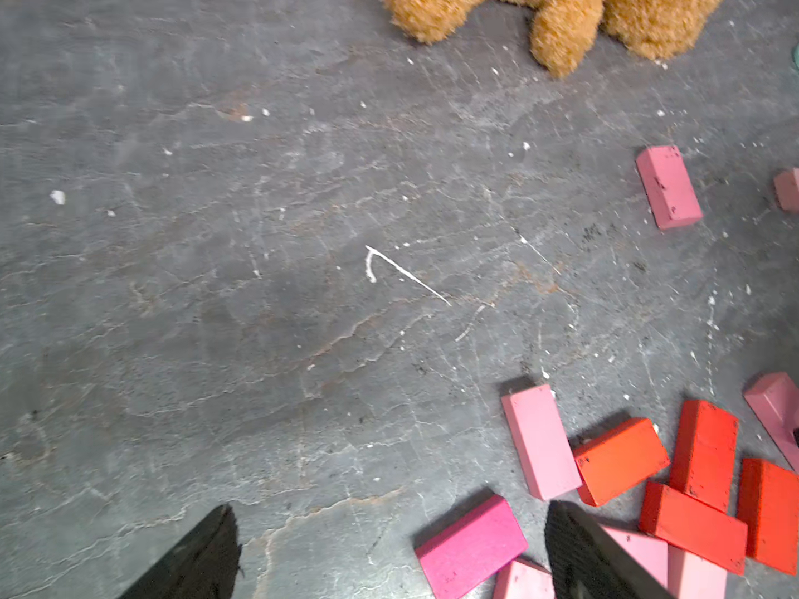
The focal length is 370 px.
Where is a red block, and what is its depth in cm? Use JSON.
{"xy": [702, 461], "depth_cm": 23.8}
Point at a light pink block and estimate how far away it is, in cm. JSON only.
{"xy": [661, 168], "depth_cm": 28.8}
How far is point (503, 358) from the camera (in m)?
0.249
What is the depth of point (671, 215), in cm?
28.0
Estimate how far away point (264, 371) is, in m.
0.228
